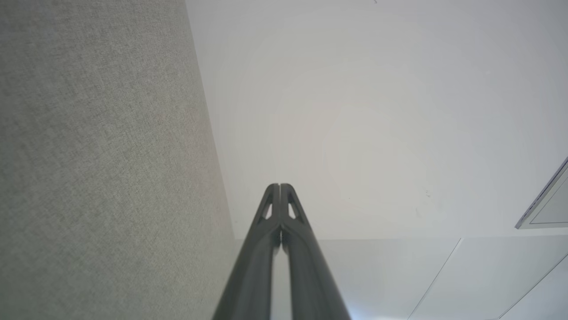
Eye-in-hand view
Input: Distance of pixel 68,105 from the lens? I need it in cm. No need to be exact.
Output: 13 centimeters.
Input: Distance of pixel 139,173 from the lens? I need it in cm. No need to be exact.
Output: 20 centimeters.
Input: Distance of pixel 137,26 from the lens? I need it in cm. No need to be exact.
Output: 20 centimeters.
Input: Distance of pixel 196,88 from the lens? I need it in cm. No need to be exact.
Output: 34 centimeters.
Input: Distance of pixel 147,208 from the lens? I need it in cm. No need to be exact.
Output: 21 centimeters.
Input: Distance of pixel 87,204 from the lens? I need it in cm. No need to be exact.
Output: 15 centimeters.
